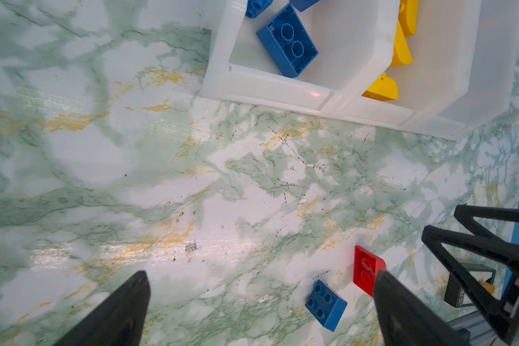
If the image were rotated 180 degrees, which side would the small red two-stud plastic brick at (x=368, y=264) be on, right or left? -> left
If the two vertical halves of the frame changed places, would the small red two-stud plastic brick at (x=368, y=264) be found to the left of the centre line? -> yes
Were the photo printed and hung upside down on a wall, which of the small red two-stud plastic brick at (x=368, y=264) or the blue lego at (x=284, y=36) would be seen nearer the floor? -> the blue lego
